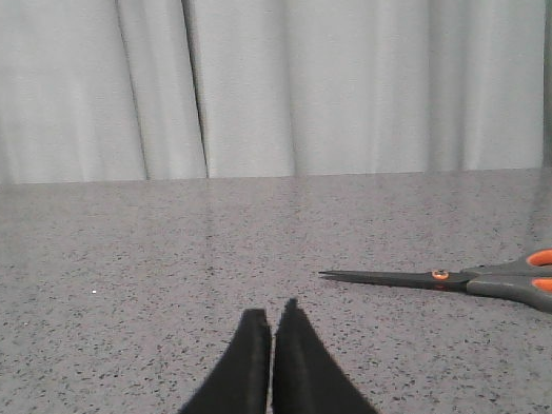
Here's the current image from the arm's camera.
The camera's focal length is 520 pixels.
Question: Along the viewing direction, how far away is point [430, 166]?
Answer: Approximately 61.7 cm

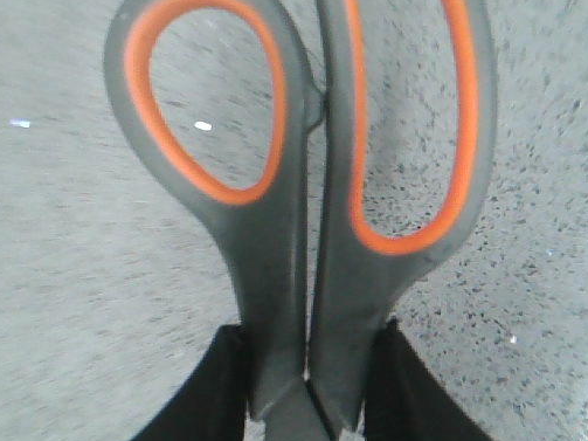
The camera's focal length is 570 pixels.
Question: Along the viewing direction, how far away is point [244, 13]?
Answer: Approximately 10.5 cm

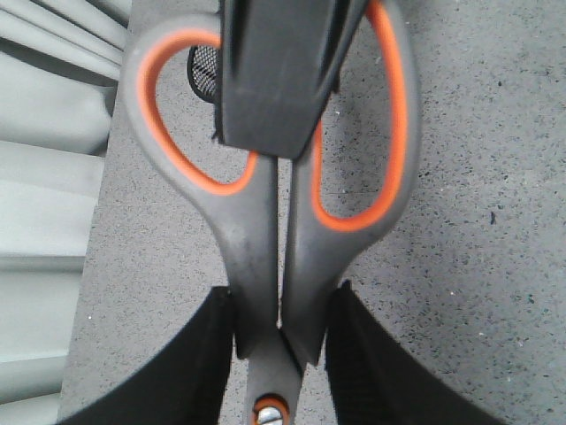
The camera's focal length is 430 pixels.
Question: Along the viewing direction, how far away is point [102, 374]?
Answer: Approximately 46.7 cm

